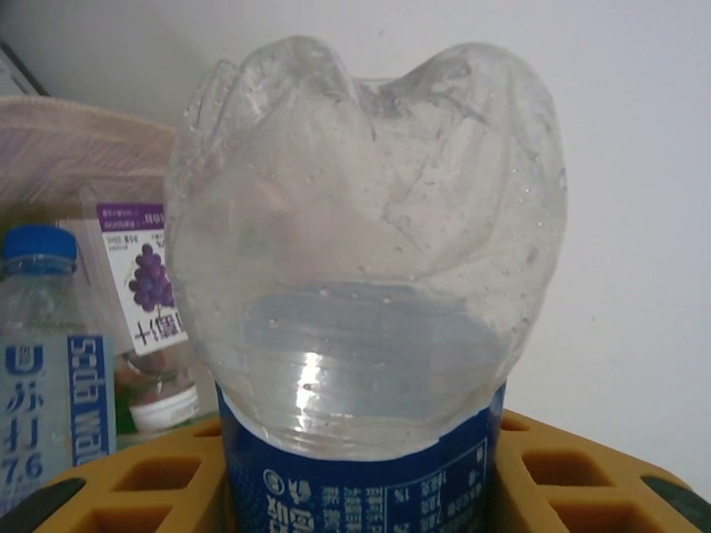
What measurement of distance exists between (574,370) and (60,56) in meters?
0.741

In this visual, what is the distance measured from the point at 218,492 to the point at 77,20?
0.600 m

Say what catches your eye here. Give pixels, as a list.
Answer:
- blue-capped soda water bottle (44,355)
- dark blue label (367,492)

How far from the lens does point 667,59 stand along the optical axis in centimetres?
35.7

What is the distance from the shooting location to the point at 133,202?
0.922 feet

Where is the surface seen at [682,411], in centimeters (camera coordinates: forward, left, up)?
(54.0, -41.4, -18.1)

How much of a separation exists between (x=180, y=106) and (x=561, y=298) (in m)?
0.496

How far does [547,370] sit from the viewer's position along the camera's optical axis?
56.5cm

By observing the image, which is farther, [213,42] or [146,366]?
[213,42]

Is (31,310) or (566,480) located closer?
(566,480)

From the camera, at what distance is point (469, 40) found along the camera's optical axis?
391 mm

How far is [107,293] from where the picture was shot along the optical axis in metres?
0.249

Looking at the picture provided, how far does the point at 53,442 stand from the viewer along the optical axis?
0.189m

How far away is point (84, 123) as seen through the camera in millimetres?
227

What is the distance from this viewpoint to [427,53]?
0.406m

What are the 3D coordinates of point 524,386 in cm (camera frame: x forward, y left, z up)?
(59.1, -23.6, -16.3)

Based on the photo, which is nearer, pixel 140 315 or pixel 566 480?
pixel 566 480

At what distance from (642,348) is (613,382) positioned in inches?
2.48
